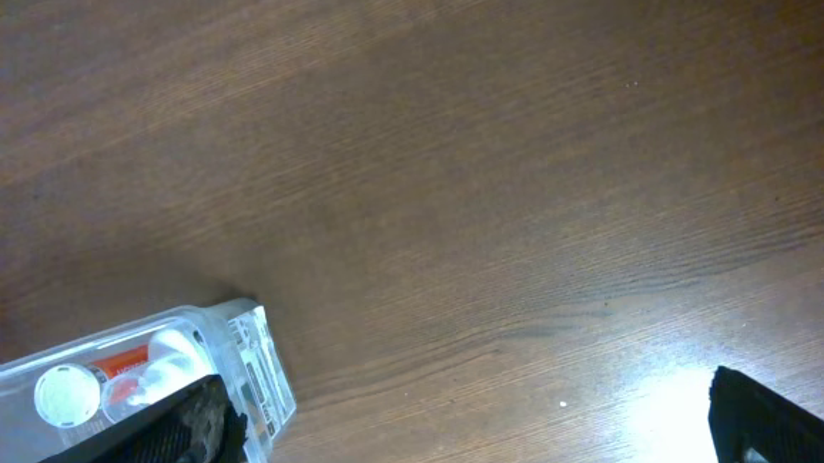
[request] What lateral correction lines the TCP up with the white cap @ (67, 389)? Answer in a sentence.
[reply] In the left-right direction, the white cap @ (67, 389) is displaced from the claw by 211 mm left.
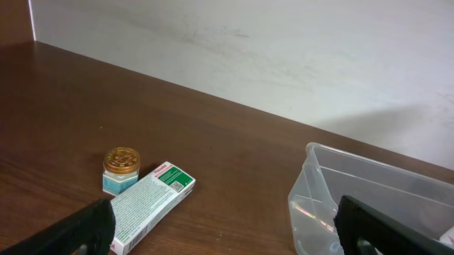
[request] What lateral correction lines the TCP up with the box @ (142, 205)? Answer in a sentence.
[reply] In the left-right direction, the box @ (142, 205) is displaced from the claw by 91 mm left.
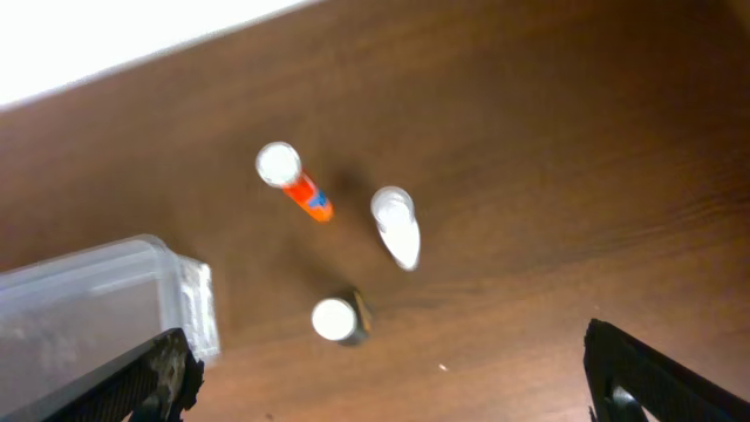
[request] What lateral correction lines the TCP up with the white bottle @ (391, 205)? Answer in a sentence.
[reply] In the left-right direction, the white bottle @ (391, 205) is displaced from the claw by 14 mm right.
